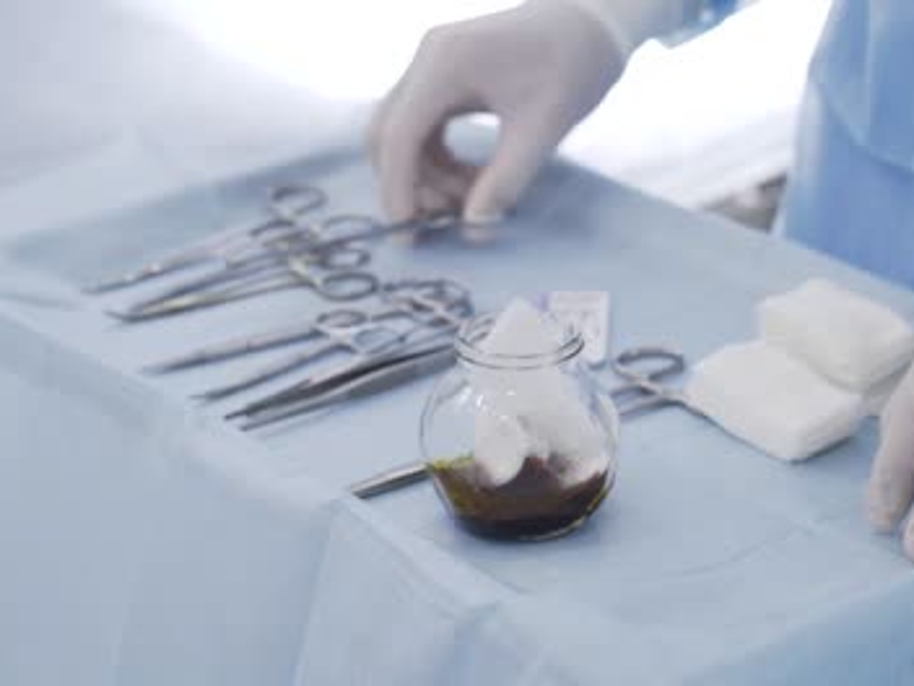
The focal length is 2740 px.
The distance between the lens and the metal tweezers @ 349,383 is 1.27 m.
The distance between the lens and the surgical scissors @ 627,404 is 1.28 m.
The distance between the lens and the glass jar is 1.14 m.
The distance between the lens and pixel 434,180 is 1.50 m.
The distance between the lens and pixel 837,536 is 1.16 m.
